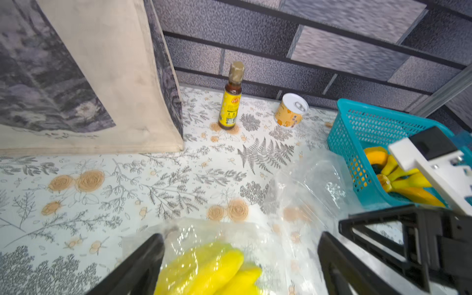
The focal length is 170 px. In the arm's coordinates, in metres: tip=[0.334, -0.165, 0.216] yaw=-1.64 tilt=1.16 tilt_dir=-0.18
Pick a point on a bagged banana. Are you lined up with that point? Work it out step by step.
Bagged banana: pixel (204, 266)
Spot straight below the gripper: (212, 265)
Gap right in the image: about -0.009 m
Gap up in the image: about 0.000 m
Image right, in the arm's axes = (cos(yaw), sin(yaw)) = (cos(-1.64), sin(-1.64)) = (-0.069, -0.998)
Image up, in the arm's axes = (-sin(yaw), cos(yaw)) = (0.998, -0.069)
Move = gap right * image right + gap up * image up = -0.009 * (-0.069, -0.998) + 0.000 * (0.998, -0.069) = (0.001, 0.009) m
Target = tip + move = (0.334, -0.165) + (0.001, 0.009) = (0.335, -0.156) m
Distance to move = sqrt(0.001^2 + 0.009^2) = 0.009 m
Lined up (within 0.02 m)? 0.009 < 0.02, so yes
